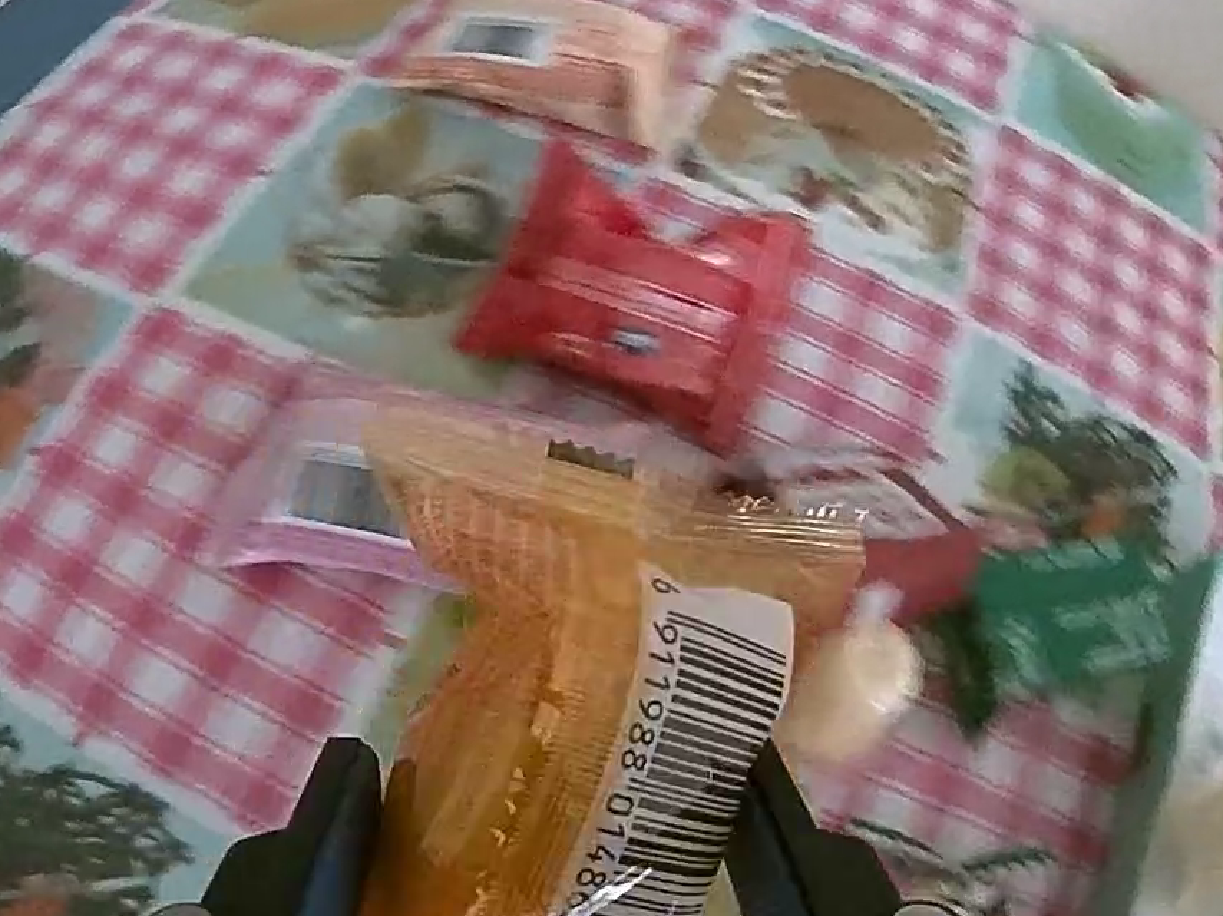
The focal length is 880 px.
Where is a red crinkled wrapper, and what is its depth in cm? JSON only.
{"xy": [640, 297], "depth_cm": 22.9}
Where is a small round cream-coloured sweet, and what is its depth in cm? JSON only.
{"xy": [862, 698], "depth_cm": 19.2}
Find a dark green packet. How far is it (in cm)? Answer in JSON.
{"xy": [1077, 627], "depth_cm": 21.3}
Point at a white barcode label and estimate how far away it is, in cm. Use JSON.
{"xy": [680, 769], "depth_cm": 9.7}
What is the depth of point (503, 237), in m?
0.276
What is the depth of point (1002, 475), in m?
0.257
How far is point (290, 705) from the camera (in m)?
0.216
